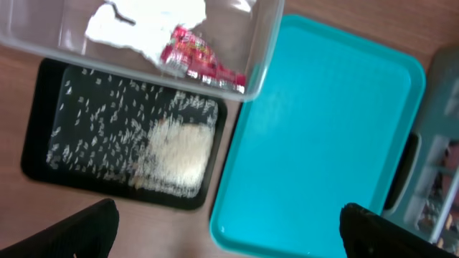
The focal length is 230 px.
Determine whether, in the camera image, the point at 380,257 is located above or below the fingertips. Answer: below
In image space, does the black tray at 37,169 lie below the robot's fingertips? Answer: no
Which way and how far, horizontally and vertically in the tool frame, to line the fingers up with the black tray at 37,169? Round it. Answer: 30 centimeters left, 14 centimeters down
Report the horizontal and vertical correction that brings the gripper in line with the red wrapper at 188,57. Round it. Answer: 6 centimeters left, 2 centimeters up
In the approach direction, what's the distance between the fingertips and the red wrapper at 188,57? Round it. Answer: 29 centimeters
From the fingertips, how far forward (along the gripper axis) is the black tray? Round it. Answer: 22 centimeters
